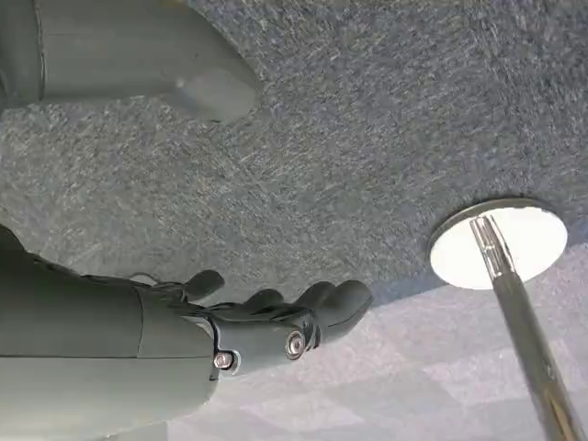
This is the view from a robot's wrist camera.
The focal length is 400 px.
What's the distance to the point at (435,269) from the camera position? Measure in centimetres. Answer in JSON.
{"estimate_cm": 109.9}
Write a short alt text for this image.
A dark robotic hand near a metal pole with a round disc on a grey surface.
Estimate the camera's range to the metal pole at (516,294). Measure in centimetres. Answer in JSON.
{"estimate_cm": 91.3}
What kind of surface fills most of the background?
Most of it is a speckled grey surface that looks like carpet.
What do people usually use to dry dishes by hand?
A dish towel
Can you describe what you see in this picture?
Dark grey robotic fingers reach in from the left over a speckled grey surface, while a metal pole with a round, pale disc at its end stands at the right beside a lighter patterned area.
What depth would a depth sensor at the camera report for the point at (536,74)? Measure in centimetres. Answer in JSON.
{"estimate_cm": 76.4}
